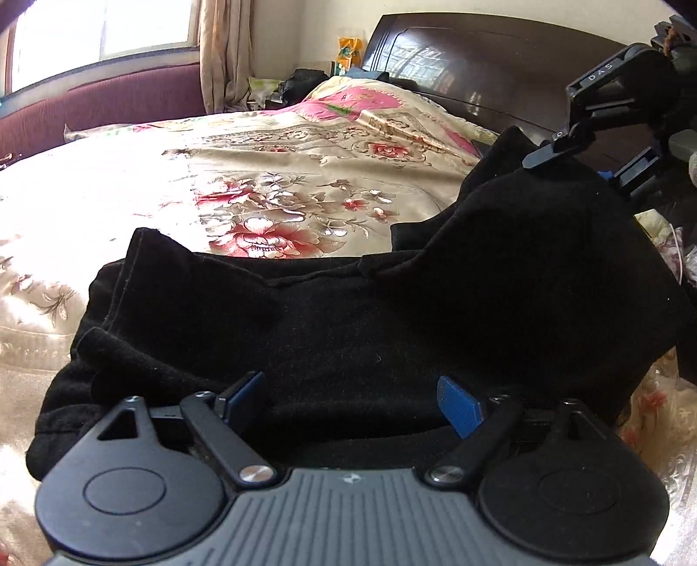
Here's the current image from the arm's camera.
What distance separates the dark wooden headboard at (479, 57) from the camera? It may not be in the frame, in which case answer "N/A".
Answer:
approx. 885 mm
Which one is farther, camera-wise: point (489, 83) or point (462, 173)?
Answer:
point (489, 83)
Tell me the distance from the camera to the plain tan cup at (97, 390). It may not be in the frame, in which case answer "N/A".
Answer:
N/A
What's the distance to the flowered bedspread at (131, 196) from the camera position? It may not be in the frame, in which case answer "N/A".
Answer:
approx. 366 mm
